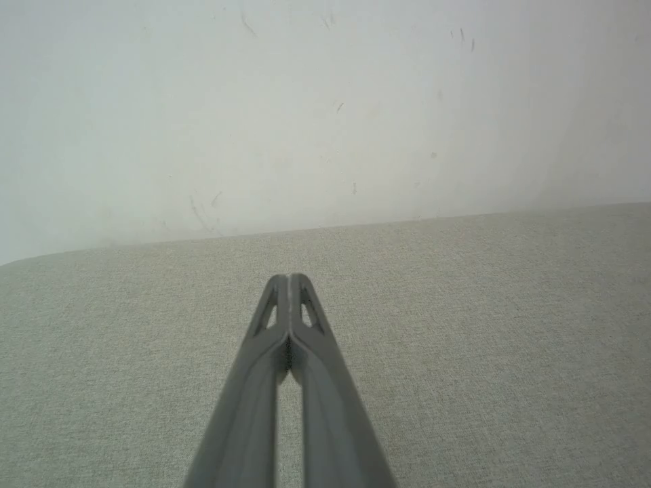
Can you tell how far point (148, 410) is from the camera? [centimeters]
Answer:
About 21.9 centimeters
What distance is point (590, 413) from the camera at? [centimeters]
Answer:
About 21.9 centimeters
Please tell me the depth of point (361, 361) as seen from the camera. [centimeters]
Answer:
About 25.0 centimeters
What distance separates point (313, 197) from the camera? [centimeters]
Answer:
About 56.5 centimeters
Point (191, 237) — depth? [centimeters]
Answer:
About 57.5 centimeters
